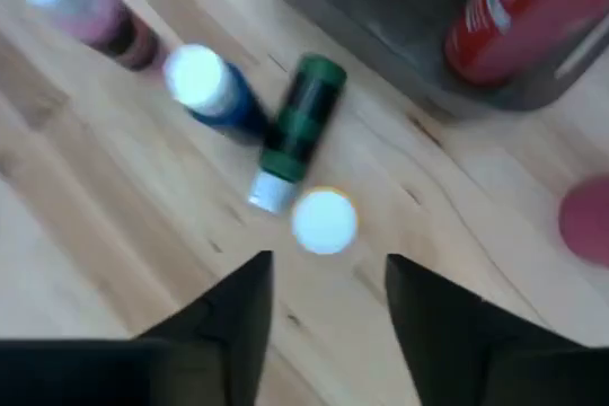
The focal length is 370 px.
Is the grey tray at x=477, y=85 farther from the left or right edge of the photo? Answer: left
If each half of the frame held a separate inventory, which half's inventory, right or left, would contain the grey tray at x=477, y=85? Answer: right
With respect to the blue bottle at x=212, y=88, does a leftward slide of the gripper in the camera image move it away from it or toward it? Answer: toward it
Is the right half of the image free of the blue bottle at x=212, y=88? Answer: yes
